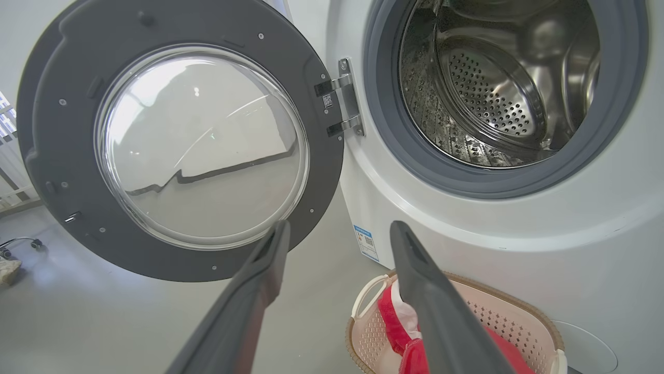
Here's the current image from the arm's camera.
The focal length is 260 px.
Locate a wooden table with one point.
I don't see a wooden table.
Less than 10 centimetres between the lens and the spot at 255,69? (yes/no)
no
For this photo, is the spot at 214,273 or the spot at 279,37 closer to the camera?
The spot at 279,37, I think.
